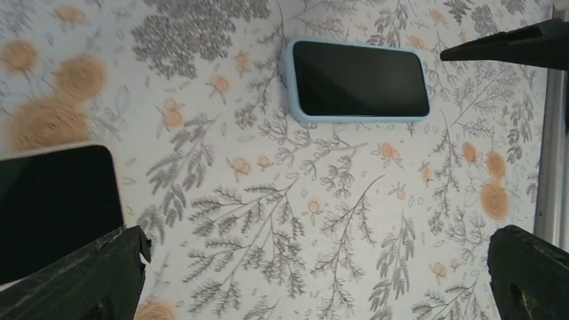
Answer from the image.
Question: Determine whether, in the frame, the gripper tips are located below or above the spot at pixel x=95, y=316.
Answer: above

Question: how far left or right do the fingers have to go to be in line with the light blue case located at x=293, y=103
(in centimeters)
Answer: 1.8 left

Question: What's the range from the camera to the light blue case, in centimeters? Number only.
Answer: 31.0

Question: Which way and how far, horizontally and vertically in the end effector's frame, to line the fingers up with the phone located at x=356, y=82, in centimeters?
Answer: 3.8 right and 4.4 down

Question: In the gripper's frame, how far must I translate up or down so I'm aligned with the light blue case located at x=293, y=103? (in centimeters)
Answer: 5.0 down

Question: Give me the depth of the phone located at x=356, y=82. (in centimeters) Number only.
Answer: 33.8

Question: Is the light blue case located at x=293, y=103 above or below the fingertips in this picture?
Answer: above

